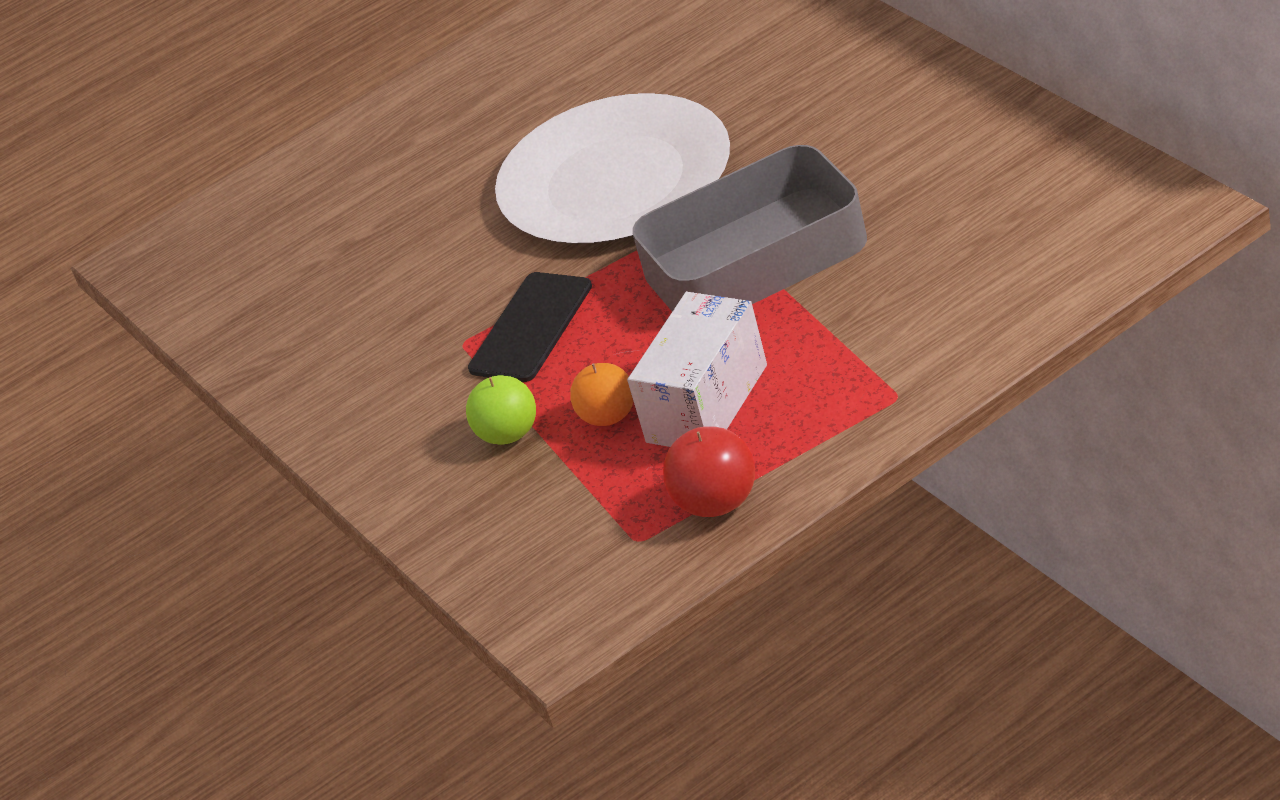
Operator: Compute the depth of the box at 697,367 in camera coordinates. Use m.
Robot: That's 2.6 meters.
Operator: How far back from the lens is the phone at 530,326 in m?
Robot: Roughly 2.8 meters.
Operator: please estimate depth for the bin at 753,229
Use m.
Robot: 2.8 meters or so.
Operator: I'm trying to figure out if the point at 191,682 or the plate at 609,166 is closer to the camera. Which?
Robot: The closer one is the plate at 609,166.
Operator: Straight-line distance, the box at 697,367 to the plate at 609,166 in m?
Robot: Roughly 0.5 meters.
